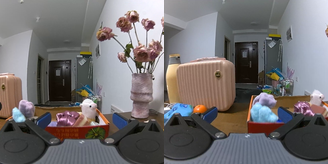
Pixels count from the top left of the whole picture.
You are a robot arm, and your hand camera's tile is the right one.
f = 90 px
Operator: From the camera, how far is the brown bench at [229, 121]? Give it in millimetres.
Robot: The brown bench at [229, 121] appears at a camera distance of 344mm.
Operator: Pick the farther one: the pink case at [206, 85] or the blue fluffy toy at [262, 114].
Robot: Given the pink case at [206, 85] and the blue fluffy toy at [262, 114], the farther one from the lens is the pink case.
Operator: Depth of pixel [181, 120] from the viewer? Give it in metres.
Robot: The distance from the camera to pixel [181, 120] is 0.071m.
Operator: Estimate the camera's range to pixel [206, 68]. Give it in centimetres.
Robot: Pixel [206, 68] sits 37.2cm from the camera.
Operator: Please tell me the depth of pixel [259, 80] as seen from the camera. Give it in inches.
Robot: The range from the camera to pixel [259, 80] is 180.7in.
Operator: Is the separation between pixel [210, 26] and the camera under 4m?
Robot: yep
